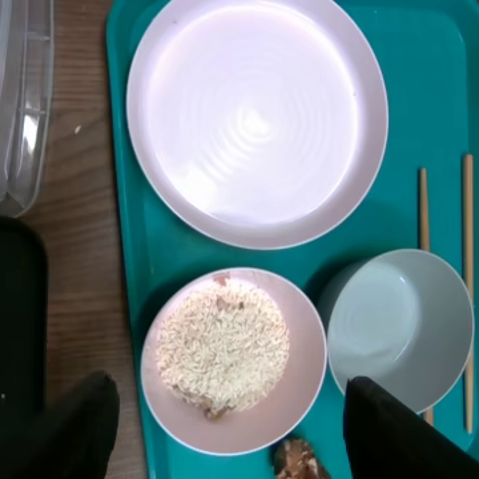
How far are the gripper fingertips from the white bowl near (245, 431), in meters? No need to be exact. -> 0.22m
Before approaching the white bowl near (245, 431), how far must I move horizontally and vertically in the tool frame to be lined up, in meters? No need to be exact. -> 0.01m to the right, then 0.17m down
